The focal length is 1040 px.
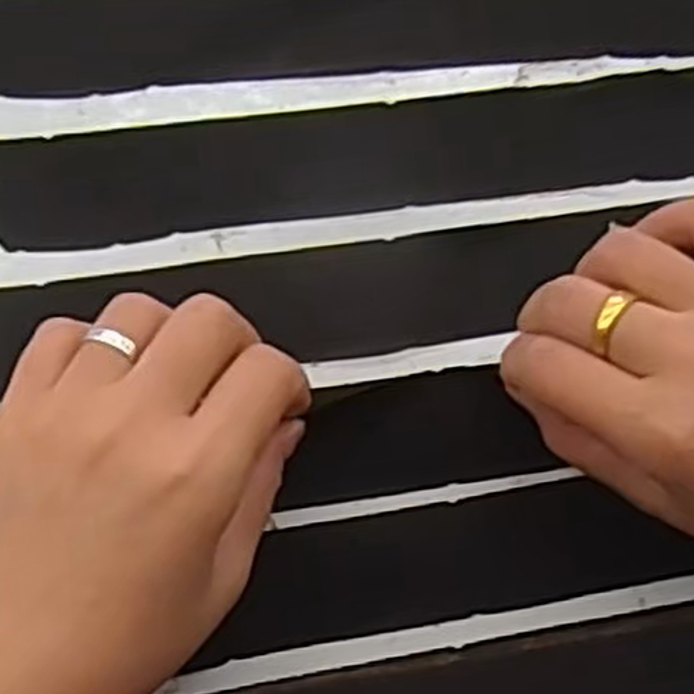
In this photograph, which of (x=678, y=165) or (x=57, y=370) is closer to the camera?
(x=57, y=370)

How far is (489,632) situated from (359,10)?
0.20 metres

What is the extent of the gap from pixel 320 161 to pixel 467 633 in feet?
0.51

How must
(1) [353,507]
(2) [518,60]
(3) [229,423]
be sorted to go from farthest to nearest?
(2) [518,60]
(1) [353,507]
(3) [229,423]

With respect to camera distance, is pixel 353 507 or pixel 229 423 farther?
pixel 353 507

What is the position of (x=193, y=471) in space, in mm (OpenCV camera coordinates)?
(-37, 30, 247)

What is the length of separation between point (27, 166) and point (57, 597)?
0.15 m

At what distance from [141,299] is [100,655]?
0.306 ft

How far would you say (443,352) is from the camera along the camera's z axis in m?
0.33

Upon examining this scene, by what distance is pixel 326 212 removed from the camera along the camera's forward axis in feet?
1.11

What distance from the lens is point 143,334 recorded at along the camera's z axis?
27.0cm

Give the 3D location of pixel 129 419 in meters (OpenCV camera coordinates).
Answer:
(-0.053, 0.018, 0.254)

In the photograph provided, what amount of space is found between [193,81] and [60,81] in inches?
1.66

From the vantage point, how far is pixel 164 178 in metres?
0.33

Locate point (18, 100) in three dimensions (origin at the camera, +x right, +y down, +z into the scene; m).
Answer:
(-0.104, -0.078, 0.336)

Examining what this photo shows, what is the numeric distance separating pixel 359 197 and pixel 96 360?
0.11 metres

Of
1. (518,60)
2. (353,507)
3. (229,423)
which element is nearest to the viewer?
(229,423)

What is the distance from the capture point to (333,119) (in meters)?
0.34

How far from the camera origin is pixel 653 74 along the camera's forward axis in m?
0.35

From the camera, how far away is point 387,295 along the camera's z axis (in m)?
0.33

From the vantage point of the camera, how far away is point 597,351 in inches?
10.69

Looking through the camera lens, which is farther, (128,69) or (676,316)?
(128,69)

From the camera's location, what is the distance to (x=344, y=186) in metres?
0.34
